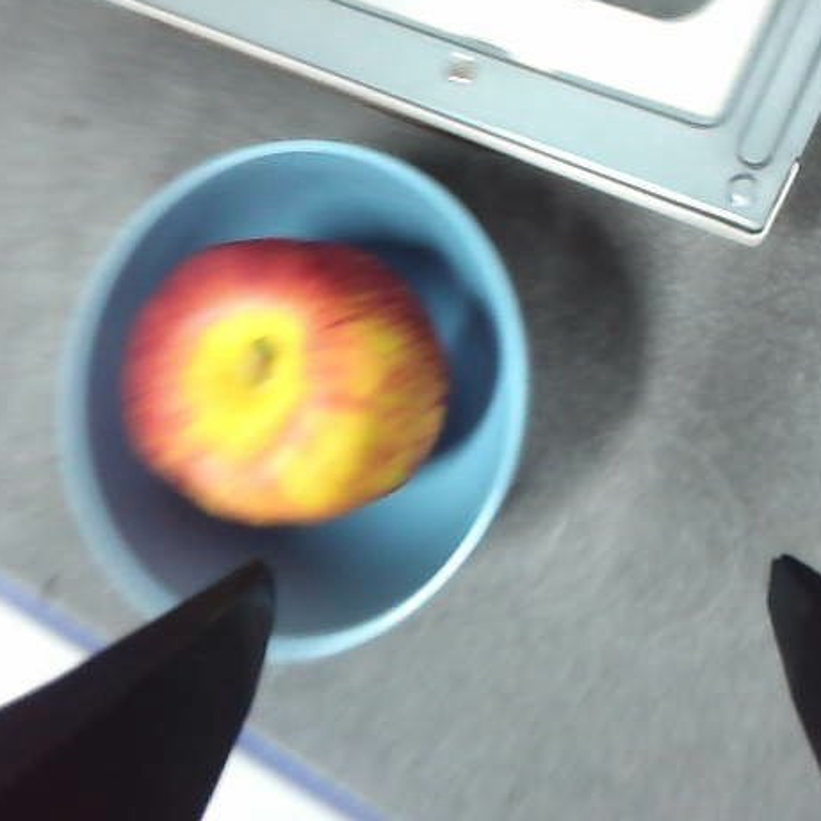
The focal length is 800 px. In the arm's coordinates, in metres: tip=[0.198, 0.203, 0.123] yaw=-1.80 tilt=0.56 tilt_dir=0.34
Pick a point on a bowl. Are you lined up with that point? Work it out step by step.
Bowl: pixel (360, 570)
Going straight down, the gripper lands at: (640, 532)
Gap right in the image ~ -0.066 m
Gap up in the image ~ -0.009 m
Image right, in the arm's axes = (cos(yaw), sin(yaw)) = (cos(-1.80), sin(-1.80)) = (-0.227, -0.974)
Image up, in the arm's axes = (-sin(yaw), cos(yaw)) = (0.974, -0.227)
Move = gap right * image right + gap up * image up = -0.066 * (-0.227, -0.974) + (-0.009) * (0.974, -0.227) = (0.006, 0.066) m
Goal = tip + move = (0.198, 0.203) + (0.006, 0.066) = (0.204, 0.269) m
Distance to move = sqrt(0.006**2 + 0.066**2) = 0.066 m
Lined up (within 0.02 m)? 0.066 >= 0.02, so no
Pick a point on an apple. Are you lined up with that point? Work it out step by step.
Apple: pixel (285, 380)
Going straight down, the gripper lands at: (640, 532)
Gap right in the image ~ -0.068 m
Gap up in the image ~ 0.036 m
Image right, in the arm's axes = (cos(yaw), sin(yaw)) = (cos(-1.80), sin(-1.80)) = (-0.227, -0.974)
Image up, in the arm's axes = (-sin(yaw), cos(yaw)) = (0.974, -0.227)
Move = gap right * image right + gap up * image up = -0.068 * (-0.227, -0.974) + 0.036 * (0.974, -0.227) = (0.051, 0.058) m
Goal = tip + move = (0.198, 0.203) + (0.051, 0.058) = (0.249, 0.261) m
Distance to move = sqrt(0.051**2 + 0.058**2) = 0.077 m
Lined up (within 0.02 m)? 0.077 >= 0.02, so no
